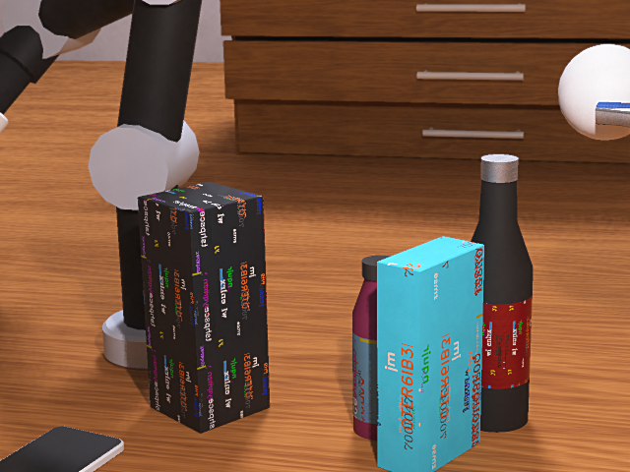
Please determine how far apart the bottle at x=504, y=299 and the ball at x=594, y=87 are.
About 9.1 inches
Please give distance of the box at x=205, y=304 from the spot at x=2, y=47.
About 18.2 inches
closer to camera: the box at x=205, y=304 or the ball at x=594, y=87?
The ball
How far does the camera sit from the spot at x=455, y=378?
About 37.2 inches
